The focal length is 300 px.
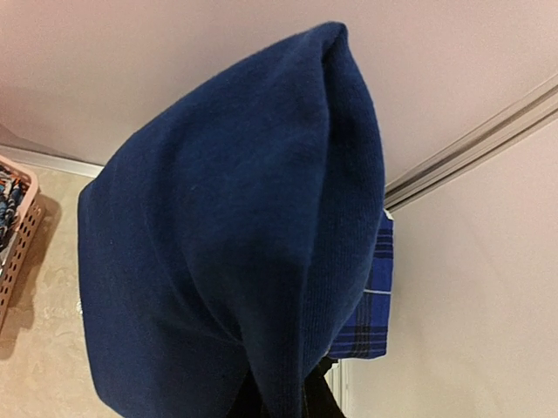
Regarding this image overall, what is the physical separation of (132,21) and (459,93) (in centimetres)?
30.1

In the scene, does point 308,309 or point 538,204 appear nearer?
point 308,309

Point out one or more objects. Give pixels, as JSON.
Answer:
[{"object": "navy garment", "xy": [235, 226]}, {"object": "basket", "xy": [17, 235]}]

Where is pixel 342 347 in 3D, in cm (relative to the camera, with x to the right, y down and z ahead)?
(6.4, 14.4, 28.1)

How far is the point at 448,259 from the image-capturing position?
13.27 inches

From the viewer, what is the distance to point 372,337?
12.23 inches

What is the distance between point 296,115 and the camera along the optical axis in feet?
0.264

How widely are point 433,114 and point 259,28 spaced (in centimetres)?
20.0

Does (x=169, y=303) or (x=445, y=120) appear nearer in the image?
(x=169, y=303)

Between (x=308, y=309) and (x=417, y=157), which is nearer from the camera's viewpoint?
(x=308, y=309)

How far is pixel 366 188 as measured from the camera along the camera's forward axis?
0.077 meters

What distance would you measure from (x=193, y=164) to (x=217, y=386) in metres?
0.089

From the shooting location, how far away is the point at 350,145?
7.8 centimetres

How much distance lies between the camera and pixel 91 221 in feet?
0.554

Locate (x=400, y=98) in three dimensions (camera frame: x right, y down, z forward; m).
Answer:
(0.118, -0.107, 0.263)

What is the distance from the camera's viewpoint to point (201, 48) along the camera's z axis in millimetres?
212

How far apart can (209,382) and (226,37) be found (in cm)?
22.9

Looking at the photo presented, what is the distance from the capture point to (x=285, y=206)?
0.257ft
